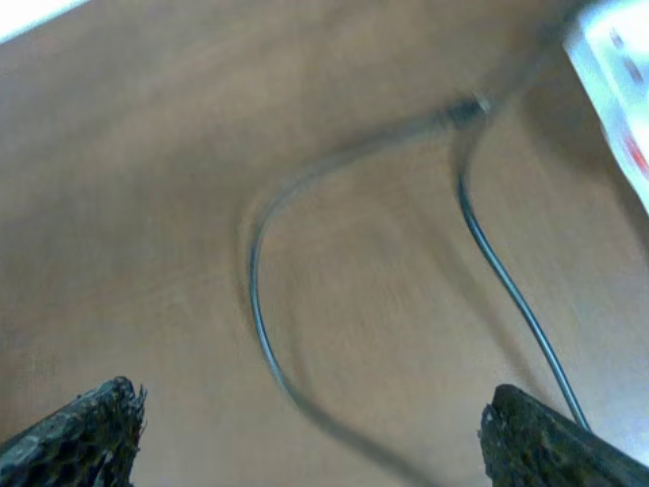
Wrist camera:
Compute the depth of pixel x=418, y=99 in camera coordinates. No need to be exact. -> Estimated at 0.28 m.
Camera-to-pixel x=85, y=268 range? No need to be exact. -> Looks like 0.30 m.
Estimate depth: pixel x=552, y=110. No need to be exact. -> Around 0.26 m.
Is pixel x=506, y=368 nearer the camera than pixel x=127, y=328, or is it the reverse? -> The closer one is pixel x=506, y=368.
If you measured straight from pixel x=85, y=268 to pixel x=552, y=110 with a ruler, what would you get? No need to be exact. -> Just about 0.32 m.
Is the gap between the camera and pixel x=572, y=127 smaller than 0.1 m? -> No.
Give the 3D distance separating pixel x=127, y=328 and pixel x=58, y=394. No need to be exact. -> They're about 0.07 m apart.
